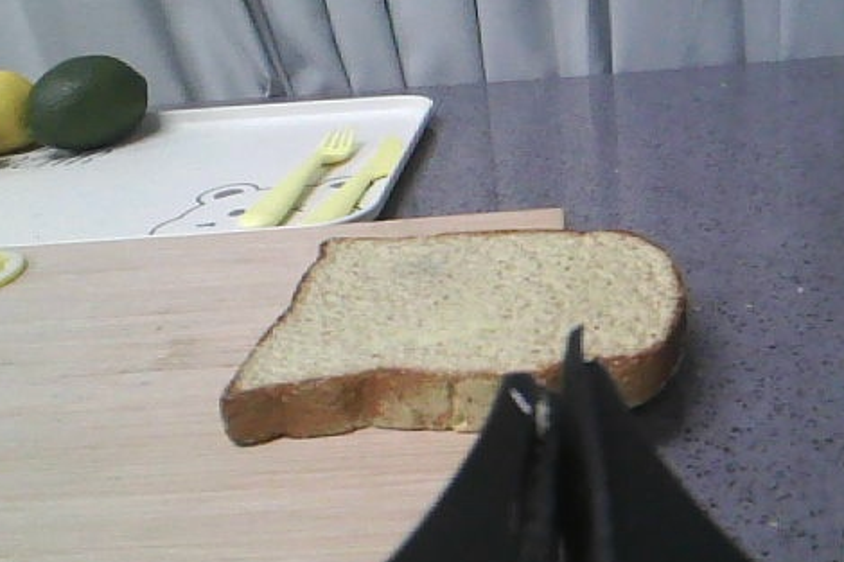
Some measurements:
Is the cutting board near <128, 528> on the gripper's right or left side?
left
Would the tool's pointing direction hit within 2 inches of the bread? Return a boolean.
False
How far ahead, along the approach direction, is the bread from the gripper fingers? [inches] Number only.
6.2
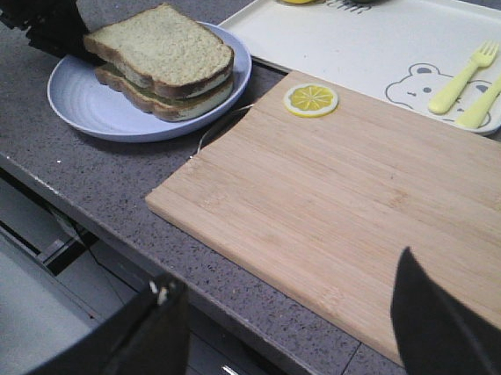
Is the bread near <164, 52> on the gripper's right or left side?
left
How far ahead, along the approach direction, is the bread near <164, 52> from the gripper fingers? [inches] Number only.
15.3
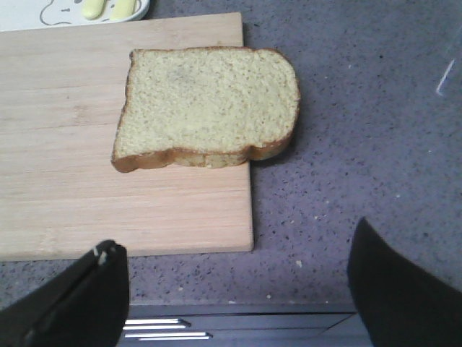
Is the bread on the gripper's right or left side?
left
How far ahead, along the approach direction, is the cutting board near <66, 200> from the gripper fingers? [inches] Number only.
5.6
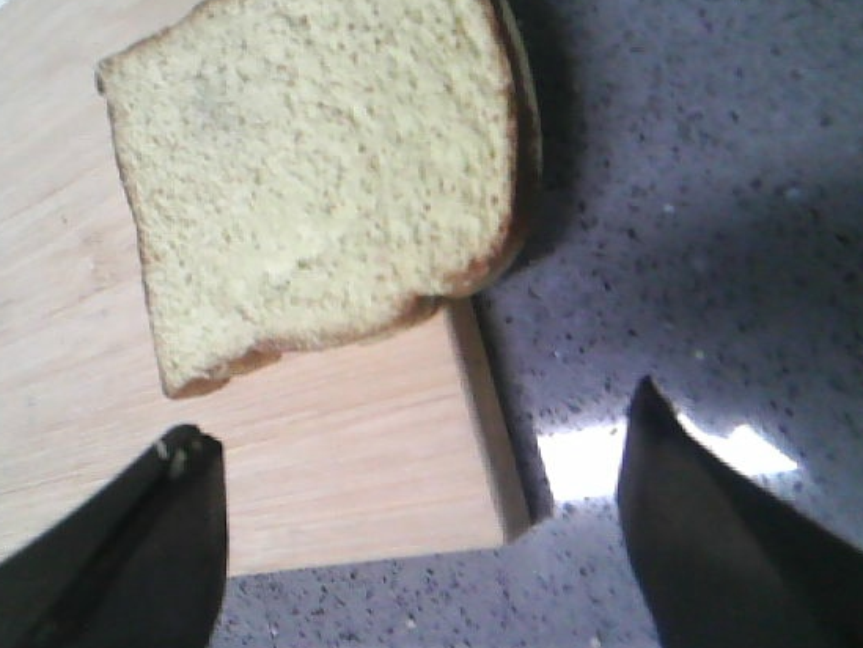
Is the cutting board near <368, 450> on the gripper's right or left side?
left
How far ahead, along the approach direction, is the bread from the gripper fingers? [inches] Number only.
4.6
